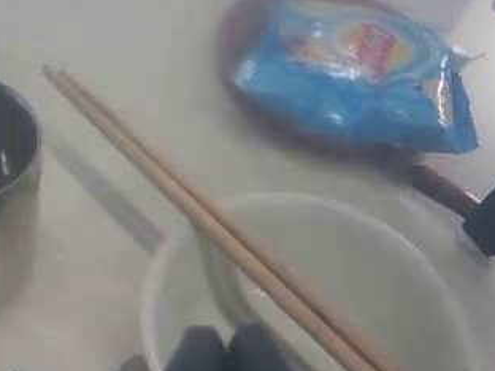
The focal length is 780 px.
To move the blue snack bag at x=359, y=75 away from the middle of the image, do I slide it left or right?
Answer: right
Which side of centre would the bowl at x=346, y=252 appear on in a copy of this photo wrongly mirrored left-to-right once, right or left?
Answer: left
